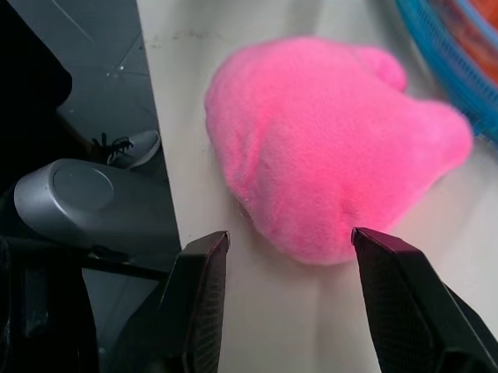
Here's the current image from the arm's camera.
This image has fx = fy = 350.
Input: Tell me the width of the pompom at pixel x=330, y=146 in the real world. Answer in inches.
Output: 3.1
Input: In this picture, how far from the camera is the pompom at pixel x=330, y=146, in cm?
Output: 11.1
